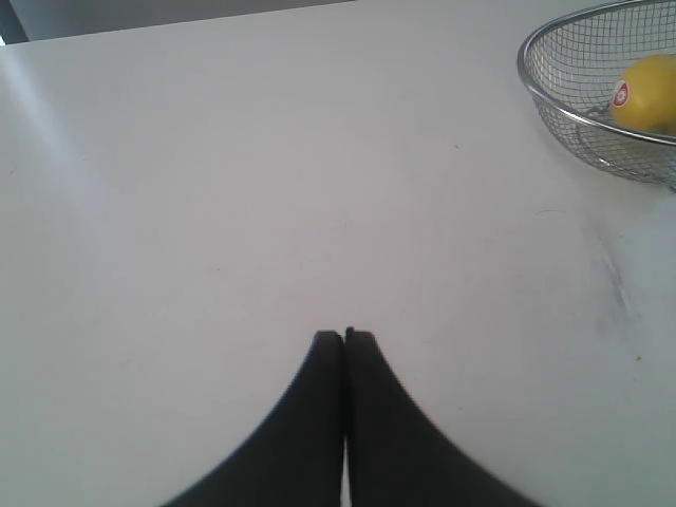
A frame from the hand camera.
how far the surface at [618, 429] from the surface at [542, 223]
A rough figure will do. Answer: 14 cm
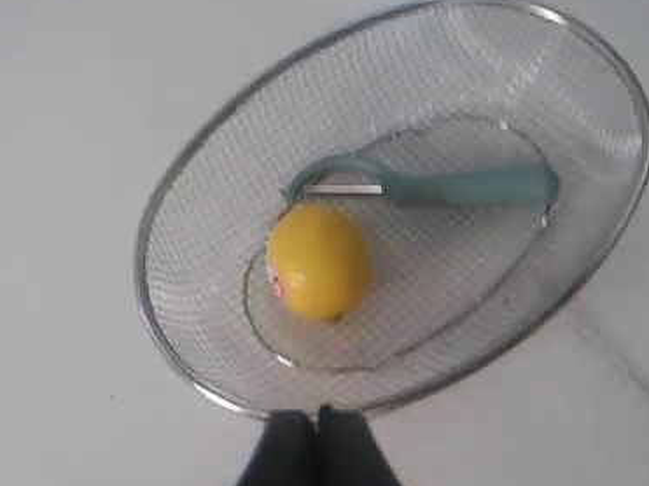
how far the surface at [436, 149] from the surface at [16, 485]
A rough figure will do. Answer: 32 cm
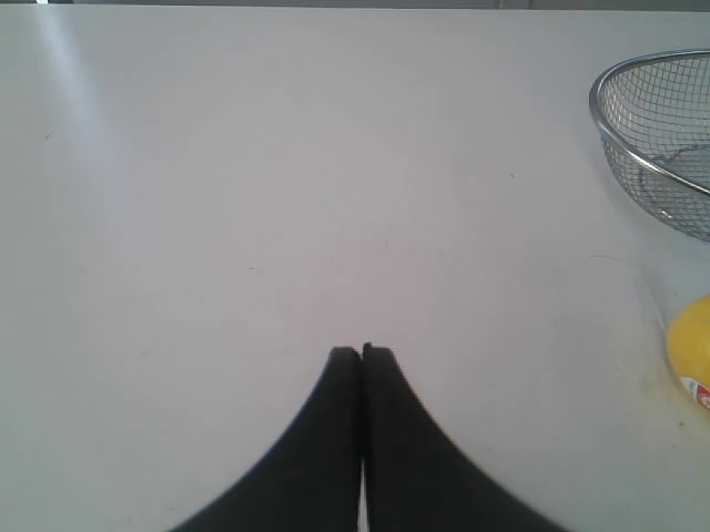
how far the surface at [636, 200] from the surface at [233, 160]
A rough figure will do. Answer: 29 cm
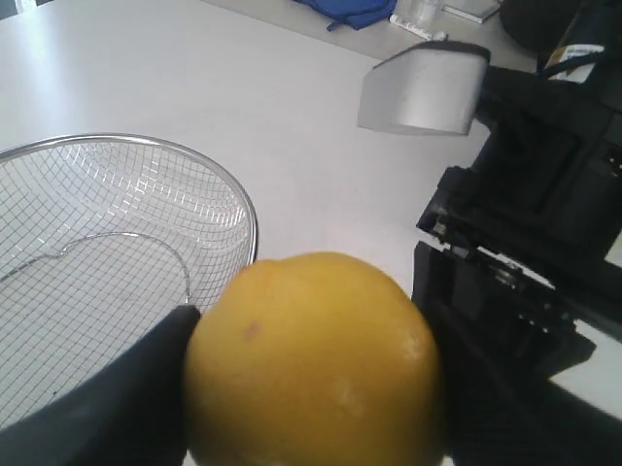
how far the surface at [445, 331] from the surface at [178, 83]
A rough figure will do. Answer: 50 cm
